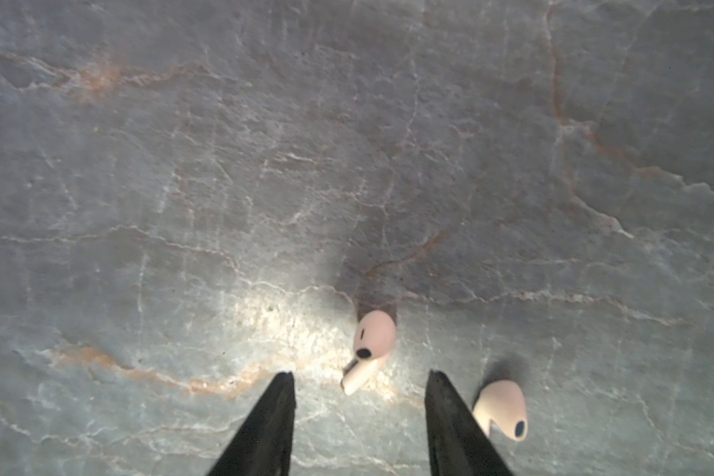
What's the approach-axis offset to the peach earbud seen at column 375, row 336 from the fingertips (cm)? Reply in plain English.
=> Along the tool axis, the peach earbud seen at column 375, row 336 sits beyond the tool tip by 2.2 centimetres.
